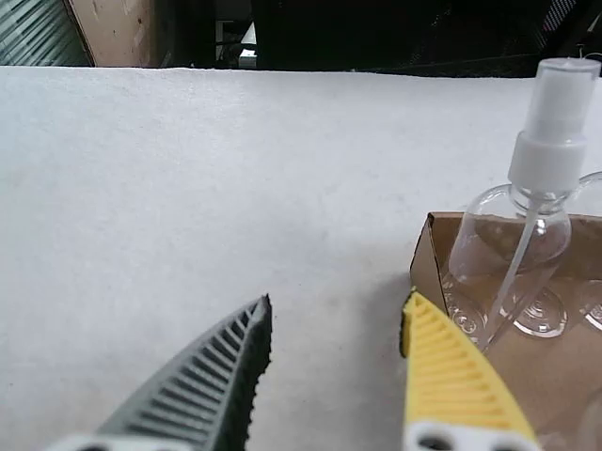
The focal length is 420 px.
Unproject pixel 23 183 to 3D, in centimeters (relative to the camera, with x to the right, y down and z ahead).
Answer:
(-20.3, -3.2, 31.2)

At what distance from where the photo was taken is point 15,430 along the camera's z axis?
19.9 centimetres

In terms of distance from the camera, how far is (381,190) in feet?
1.046

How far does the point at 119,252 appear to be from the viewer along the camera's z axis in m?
0.272

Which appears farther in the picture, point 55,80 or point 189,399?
point 55,80

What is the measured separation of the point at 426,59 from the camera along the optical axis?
1.932 ft

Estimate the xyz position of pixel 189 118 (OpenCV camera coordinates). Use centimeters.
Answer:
(-9.8, -9.4, 37.1)

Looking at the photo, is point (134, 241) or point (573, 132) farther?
point (134, 241)

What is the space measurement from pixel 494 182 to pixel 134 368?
280mm

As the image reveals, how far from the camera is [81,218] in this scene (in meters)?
0.291

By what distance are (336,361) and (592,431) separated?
0.426 ft

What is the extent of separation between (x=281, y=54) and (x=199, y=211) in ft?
1.294

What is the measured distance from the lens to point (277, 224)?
0.292 meters

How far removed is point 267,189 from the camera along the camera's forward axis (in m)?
0.315

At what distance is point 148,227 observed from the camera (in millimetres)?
287

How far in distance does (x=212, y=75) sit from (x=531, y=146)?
34.3 cm

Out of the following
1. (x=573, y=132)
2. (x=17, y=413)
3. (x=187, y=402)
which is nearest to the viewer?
(x=187, y=402)

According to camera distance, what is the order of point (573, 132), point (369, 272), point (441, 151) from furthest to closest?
point (441, 151) > point (369, 272) > point (573, 132)

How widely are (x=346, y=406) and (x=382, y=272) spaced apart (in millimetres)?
87

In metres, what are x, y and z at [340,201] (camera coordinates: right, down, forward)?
(0.028, -0.019, 0.309)

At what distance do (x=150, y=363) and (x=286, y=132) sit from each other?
217 millimetres

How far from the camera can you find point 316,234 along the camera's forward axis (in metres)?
0.288
